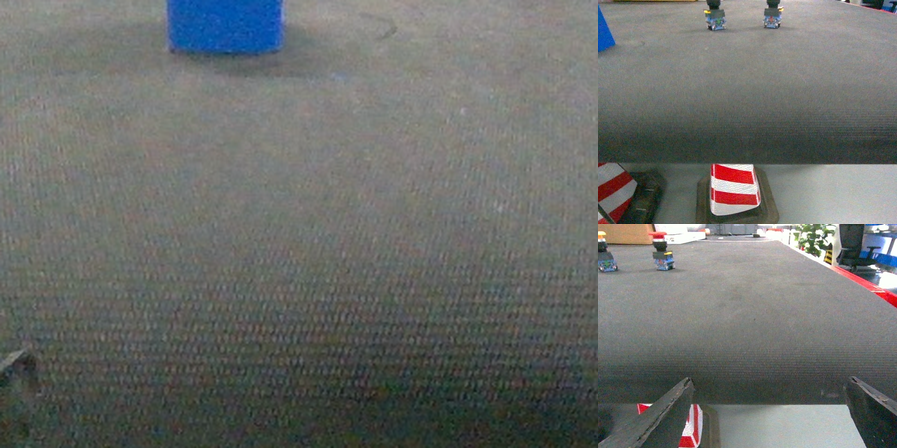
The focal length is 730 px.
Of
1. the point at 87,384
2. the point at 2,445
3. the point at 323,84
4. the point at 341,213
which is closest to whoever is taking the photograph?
the point at 2,445

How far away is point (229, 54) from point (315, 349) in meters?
0.165

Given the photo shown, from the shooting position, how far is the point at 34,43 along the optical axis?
0.303m

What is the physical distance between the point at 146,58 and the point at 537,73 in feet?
0.504

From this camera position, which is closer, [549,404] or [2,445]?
[2,445]

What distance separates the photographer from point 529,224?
193 millimetres

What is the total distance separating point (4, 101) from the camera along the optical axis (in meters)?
0.250

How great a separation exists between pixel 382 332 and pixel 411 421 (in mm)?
22

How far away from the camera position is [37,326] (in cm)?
17.1

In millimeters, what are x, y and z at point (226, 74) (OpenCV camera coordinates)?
(-28, -57, 277)

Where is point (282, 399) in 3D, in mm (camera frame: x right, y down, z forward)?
(-4, 41, 167)

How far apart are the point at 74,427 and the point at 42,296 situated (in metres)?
0.032

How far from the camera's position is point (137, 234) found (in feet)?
0.611

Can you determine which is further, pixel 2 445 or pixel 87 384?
pixel 87 384

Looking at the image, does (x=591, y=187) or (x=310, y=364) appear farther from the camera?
(x=591, y=187)

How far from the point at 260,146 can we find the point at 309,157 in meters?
0.016

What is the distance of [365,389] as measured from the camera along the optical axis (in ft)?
0.552

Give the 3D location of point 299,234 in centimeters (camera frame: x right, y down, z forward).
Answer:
(0.0, 0.3, 18.8)

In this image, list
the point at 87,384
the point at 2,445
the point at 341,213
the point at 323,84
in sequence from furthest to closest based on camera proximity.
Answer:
the point at 323,84 > the point at 341,213 > the point at 87,384 > the point at 2,445

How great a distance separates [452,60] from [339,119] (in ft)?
0.256

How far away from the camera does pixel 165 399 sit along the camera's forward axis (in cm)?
16.6

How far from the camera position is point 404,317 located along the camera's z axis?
0.568ft

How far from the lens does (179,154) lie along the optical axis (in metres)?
0.220
